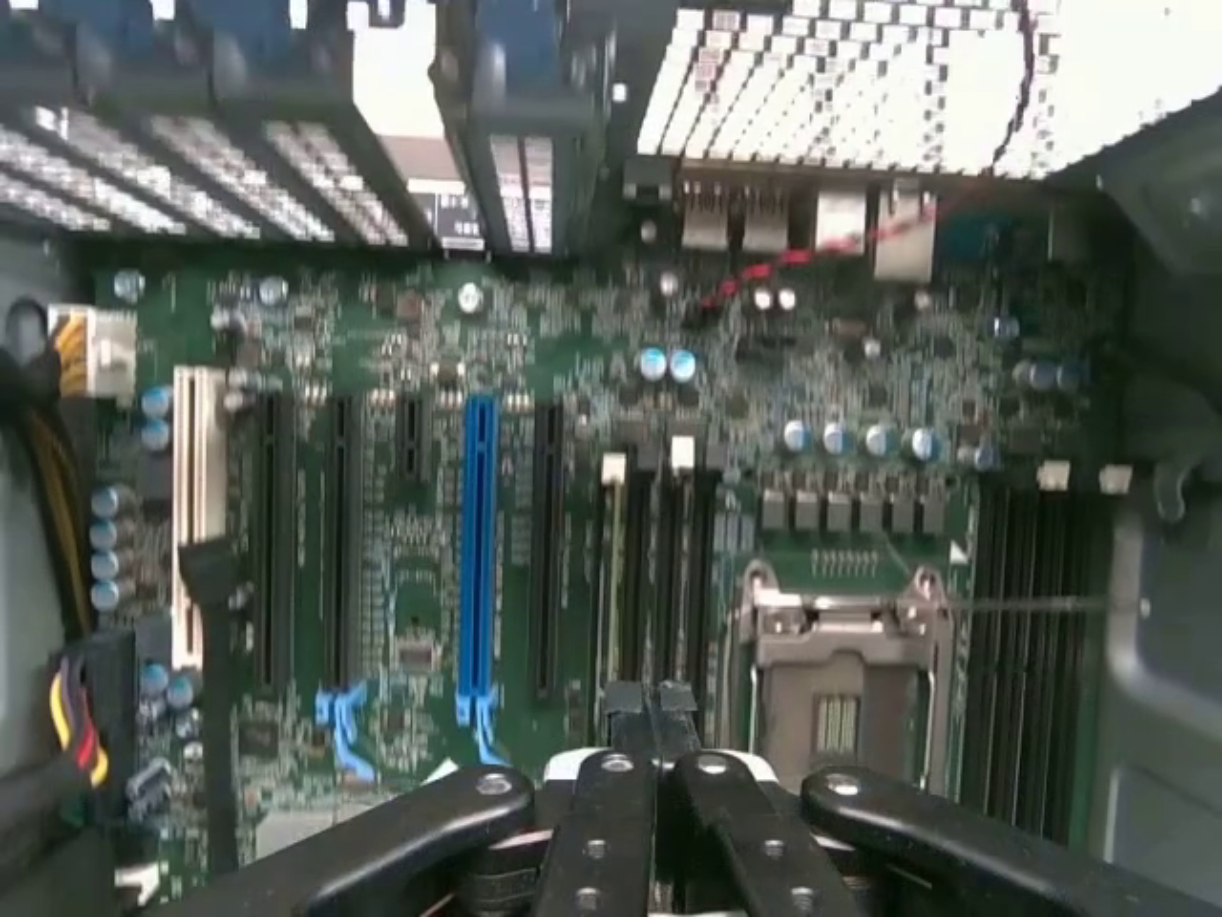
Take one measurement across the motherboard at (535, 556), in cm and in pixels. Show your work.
True span ≈ 27.2 cm
Edge pixels: (93, 574), (977, 540)
Apparent span = √((977 − 93)² + (574 − 540)²) = 885 px
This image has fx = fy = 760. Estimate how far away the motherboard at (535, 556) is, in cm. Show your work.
Depth = focal length × true span / apparent span = 760 × 27.2 / 885 = 23.4 cm
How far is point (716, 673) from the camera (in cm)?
23.9
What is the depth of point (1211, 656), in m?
0.215
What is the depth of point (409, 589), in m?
0.232
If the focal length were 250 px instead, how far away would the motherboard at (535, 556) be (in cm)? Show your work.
Depth = focal length × true span / apparent span = 250 × 27.2 / 885 = 7.7 cm
